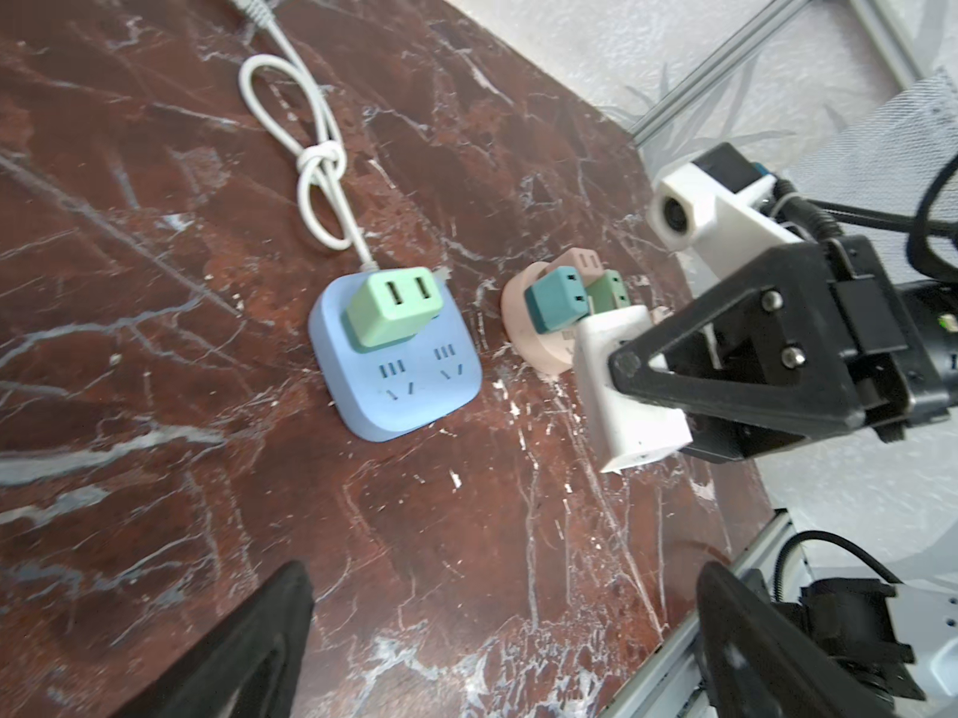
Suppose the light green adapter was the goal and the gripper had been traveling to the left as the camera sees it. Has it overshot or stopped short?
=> stopped short
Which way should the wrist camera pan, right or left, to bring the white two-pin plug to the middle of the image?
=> right
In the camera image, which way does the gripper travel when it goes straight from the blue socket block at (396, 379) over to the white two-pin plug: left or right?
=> right
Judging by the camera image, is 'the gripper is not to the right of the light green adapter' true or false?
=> false
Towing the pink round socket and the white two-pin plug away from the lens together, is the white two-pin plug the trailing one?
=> yes
